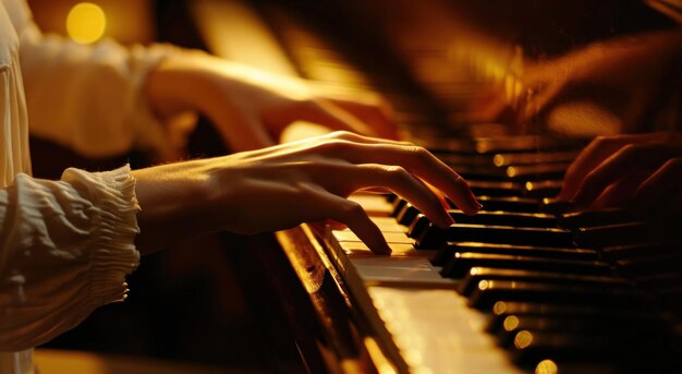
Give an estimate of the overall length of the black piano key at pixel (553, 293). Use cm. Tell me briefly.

8.5 centimetres.

